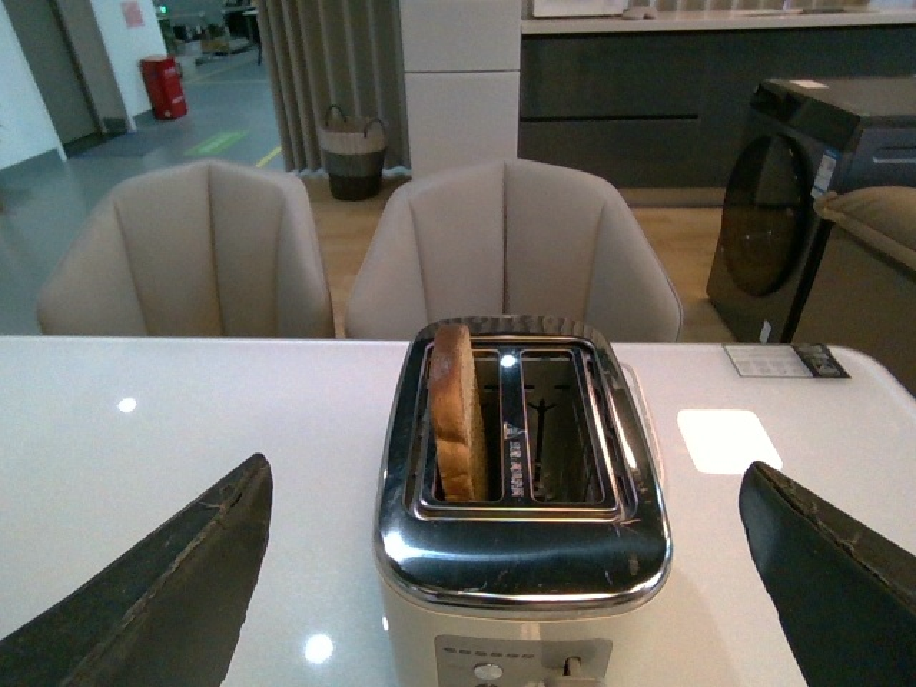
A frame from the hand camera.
The horizontal and vertical correction to target the toaster at pixel [523, 494] is 1 in to the right and 6 in down.
To line up with the bread at pixel [455, 412], the gripper must shift left.
The forward distance from the fingertips along the approach axis to the toaster at pixel [523, 494] is 6 in.
